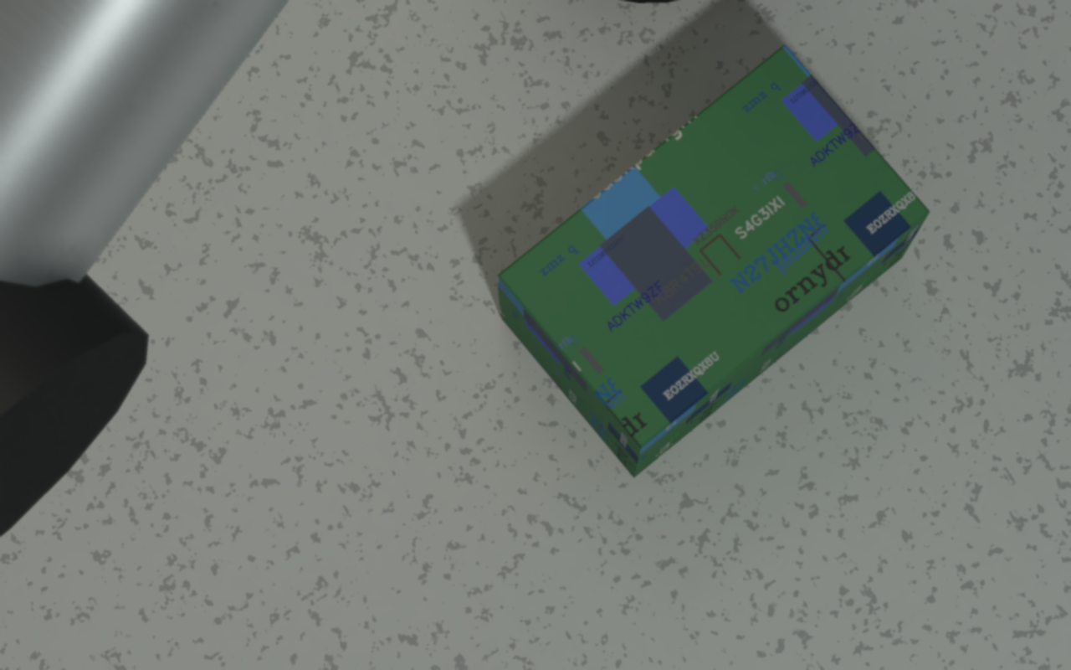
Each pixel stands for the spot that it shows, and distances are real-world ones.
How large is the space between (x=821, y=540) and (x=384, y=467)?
147 mm

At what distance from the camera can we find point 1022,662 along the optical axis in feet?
3.057

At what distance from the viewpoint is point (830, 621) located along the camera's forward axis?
934 mm

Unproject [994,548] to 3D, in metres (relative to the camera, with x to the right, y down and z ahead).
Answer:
(0.152, 0.071, 0.939)

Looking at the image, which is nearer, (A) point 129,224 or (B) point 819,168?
(B) point 819,168

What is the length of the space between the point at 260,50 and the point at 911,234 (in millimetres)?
233

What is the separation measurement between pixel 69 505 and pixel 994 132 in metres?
0.337

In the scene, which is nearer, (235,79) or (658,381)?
(658,381)

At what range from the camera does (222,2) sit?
1.876 feet

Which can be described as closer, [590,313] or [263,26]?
[263,26]

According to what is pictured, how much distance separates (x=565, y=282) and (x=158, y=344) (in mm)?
155

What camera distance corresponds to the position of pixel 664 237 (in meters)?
0.883

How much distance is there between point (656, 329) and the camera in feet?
2.881

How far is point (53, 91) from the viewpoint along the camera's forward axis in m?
0.569

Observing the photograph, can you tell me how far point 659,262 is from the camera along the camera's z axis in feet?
2.893

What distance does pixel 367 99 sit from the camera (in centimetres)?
96.7

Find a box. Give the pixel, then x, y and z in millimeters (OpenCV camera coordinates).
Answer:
(709,260), at (54, -23, 882)

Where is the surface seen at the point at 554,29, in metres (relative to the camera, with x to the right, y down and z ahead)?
(0.006, -0.105, 0.971)
